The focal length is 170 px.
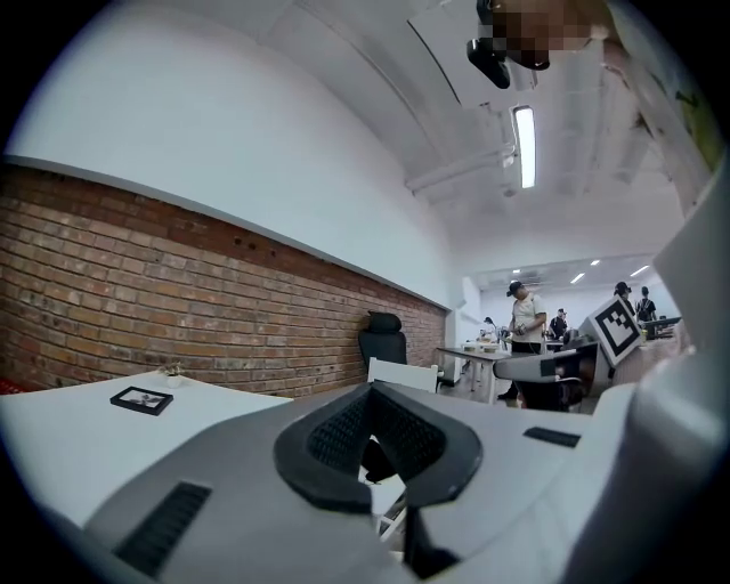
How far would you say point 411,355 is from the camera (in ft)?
6.114

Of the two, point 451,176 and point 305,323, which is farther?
point 451,176

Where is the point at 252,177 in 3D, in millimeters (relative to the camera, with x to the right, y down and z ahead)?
(-533, -558, 633)

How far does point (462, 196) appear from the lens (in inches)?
86.59

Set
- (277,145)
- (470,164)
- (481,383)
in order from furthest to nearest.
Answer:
(481,383)
(470,164)
(277,145)

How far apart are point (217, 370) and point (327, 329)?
0.653 m

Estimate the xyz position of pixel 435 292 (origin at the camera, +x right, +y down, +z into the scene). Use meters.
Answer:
(0.937, -0.028, 2.204)

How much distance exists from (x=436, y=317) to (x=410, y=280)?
121.0 cm

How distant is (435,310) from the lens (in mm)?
2545

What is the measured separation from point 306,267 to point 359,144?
127.6cm

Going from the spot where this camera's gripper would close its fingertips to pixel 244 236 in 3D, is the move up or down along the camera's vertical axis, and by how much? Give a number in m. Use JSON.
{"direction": "up", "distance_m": 0.344}

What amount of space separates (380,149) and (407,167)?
0.546m

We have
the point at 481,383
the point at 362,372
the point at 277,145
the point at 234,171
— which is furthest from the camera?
the point at 481,383

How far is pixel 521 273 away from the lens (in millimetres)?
4632

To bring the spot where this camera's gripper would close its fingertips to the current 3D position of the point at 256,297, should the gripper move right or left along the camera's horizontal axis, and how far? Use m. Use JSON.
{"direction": "left", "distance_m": 0.547}

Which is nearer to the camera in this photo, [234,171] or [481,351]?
[234,171]

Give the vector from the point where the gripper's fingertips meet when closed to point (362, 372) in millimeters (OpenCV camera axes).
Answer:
(-32, 551, 1154)

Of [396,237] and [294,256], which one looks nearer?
[294,256]

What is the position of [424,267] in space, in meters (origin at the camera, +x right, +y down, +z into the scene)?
(0.724, -0.331, 2.004)

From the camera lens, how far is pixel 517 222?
232.5 cm

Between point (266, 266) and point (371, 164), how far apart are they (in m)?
1.325

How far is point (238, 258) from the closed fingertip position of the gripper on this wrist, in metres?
0.889

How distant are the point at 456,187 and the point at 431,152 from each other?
27.46 inches

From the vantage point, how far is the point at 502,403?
171.4 cm

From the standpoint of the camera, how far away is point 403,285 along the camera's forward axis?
157.4 centimetres

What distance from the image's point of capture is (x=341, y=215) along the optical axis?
1.058 m

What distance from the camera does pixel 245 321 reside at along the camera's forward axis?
0.715 metres
